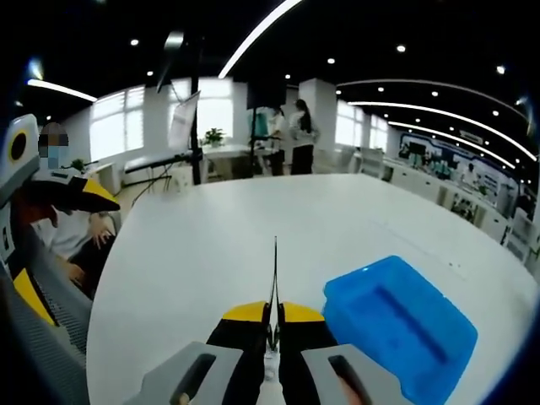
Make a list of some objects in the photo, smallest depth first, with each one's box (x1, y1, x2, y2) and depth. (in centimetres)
white cabinet: [391, 167, 416, 192]; 198.9 cm
white chair: [359, 148, 384, 179]; 242.4 cm
green potted plant: [202, 128, 224, 147]; 270.4 cm

